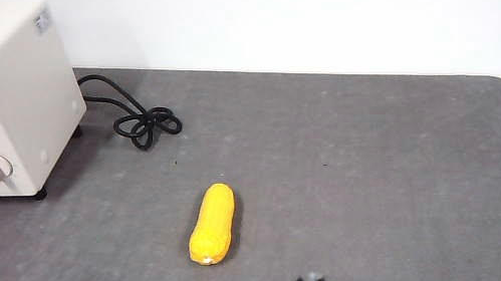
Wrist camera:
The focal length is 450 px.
Planning a pinch grasp on the corn @ column 213, row 224: how wide is it? Tell me briefly.
To fit around the corn @ column 213, row 224, the fingers should spread 1.8 in.
